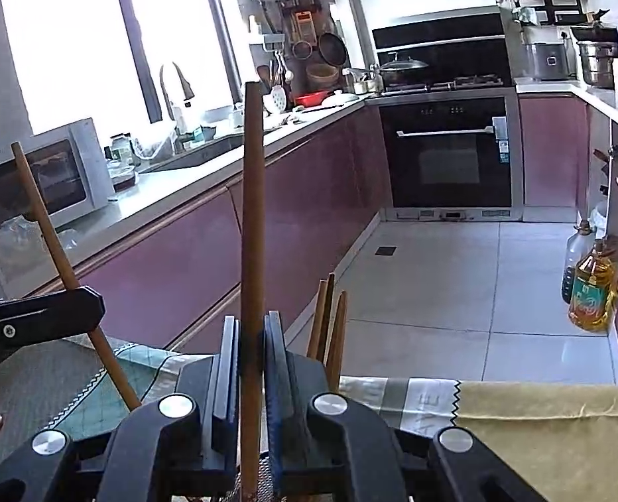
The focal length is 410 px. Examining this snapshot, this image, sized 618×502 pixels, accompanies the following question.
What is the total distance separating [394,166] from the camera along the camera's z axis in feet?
7.944

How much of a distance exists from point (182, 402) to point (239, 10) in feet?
8.372

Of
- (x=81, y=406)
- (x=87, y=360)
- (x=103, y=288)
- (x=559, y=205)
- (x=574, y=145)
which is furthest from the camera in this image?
(x=559, y=205)

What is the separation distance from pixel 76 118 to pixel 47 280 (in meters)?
1.006

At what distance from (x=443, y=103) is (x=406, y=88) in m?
0.271

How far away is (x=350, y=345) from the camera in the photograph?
63.86 inches

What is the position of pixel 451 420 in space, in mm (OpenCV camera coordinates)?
(137, 157, 342)

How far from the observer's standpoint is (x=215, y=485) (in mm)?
68

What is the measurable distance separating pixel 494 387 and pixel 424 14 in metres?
2.587

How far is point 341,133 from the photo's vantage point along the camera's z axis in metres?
2.071

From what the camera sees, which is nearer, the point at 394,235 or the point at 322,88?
the point at 394,235

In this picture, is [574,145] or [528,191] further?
[528,191]

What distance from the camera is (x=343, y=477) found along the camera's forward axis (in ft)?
0.218

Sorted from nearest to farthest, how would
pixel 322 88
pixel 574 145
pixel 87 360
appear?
pixel 87 360 → pixel 574 145 → pixel 322 88

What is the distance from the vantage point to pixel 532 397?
336mm

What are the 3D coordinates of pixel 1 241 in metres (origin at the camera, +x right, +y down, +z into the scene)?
(-0.583, -0.010, 0.618)

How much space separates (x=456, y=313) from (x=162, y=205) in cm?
126.7

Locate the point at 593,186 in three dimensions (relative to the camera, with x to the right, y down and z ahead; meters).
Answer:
(1.419, -0.286, 1.633)

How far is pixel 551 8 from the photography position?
6.308 feet

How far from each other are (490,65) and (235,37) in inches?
63.46

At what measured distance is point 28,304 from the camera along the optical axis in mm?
136

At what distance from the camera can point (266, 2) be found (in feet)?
7.521

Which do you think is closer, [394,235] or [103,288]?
[103,288]
